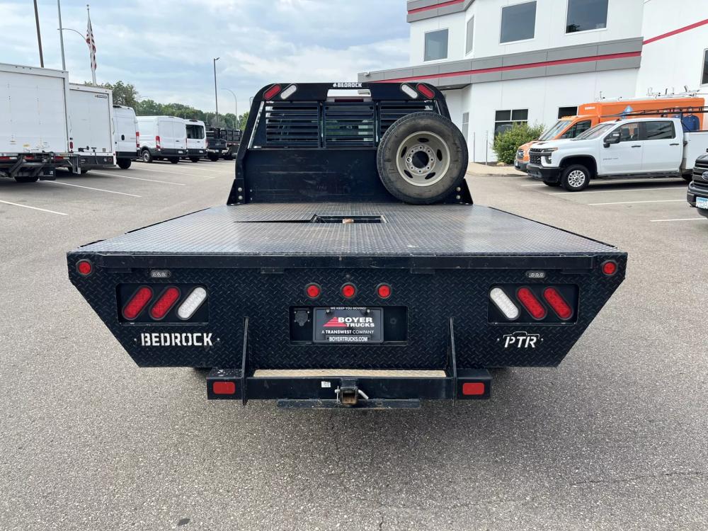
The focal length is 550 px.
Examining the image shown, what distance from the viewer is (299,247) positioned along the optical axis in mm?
2693

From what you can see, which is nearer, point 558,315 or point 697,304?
point 558,315

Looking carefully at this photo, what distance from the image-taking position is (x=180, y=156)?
32.9m

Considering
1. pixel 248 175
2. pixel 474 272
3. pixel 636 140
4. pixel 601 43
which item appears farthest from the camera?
pixel 601 43

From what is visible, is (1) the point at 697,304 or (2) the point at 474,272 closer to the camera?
(2) the point at 474,272

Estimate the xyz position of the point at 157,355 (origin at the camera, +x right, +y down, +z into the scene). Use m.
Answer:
(-0.99, 0.45, 2.78)

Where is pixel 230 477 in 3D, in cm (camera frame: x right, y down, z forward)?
(-64, 109, 284)

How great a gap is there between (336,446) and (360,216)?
5.40 ft

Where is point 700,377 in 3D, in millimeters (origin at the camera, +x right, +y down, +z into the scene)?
(2514, 809, 4004)

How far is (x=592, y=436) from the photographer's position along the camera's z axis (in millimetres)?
3215

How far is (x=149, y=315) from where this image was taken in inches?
106

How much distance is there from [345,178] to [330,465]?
277 cm

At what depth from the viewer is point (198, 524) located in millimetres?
2471

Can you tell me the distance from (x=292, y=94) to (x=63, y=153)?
15174 millimetres

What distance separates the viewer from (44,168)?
683 inches

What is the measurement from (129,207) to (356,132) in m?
11.1

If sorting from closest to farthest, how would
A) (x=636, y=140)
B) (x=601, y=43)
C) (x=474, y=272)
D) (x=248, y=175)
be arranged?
(x=474, y=272) → (x=248, y=175) → (x=636, y=140) → (x=601, y=43)

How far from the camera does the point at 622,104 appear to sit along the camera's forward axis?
19094mm

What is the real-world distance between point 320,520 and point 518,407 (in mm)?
1653

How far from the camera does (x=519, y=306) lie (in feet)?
8.77

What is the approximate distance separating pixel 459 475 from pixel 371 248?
4.16 ft

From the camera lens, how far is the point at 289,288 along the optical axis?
2.64 m

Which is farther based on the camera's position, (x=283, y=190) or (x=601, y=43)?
(x=601, y=43)
